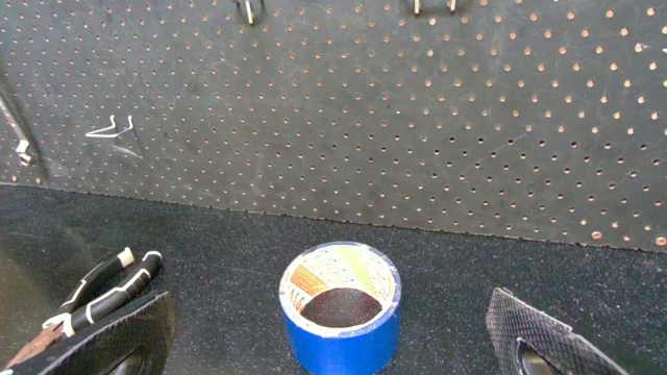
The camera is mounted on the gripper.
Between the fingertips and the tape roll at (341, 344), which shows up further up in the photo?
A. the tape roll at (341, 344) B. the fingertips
B.
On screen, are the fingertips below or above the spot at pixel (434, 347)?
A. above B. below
A.
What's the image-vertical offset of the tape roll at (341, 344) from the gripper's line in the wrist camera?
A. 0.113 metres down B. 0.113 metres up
A.
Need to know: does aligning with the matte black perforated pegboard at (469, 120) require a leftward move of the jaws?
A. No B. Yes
A.
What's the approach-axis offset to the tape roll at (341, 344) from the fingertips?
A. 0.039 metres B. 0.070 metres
B.
